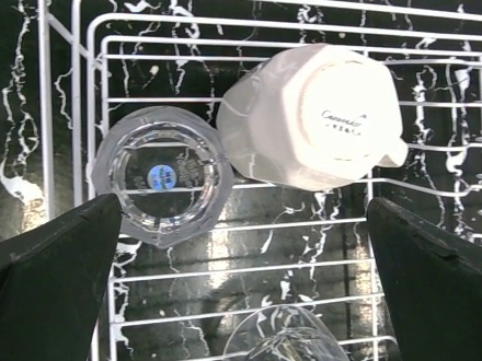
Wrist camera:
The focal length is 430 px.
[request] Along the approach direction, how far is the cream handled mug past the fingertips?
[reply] I'd say 53 millimeters.
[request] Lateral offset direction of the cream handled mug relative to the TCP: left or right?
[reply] I'm going with right.
